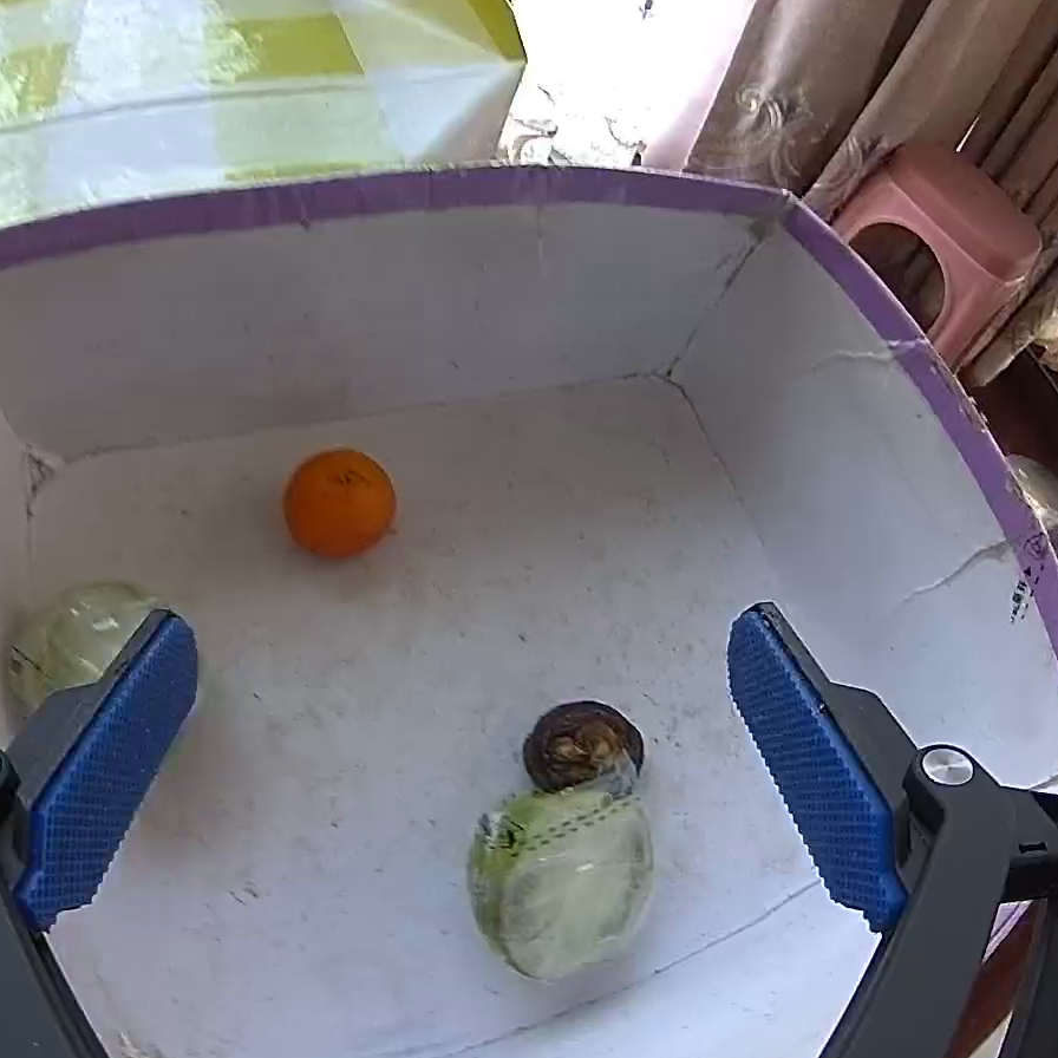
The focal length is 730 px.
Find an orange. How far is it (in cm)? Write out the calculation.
Location: (340, 500)
Endpoints: (288, 528), (389, 477)
Size in pixels = √((389 - 288)² + (528 - 477)²) = 113 px
Actual size ≈ 3.9 cm
Depth = focal length × actual size / size in pixels = 730 × 3.9 / 113 = 25.2 cm
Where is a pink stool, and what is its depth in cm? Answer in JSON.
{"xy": [977, 234], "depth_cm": 81.9}
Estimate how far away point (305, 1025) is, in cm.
16.1
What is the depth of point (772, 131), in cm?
94.0
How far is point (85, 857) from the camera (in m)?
0.07
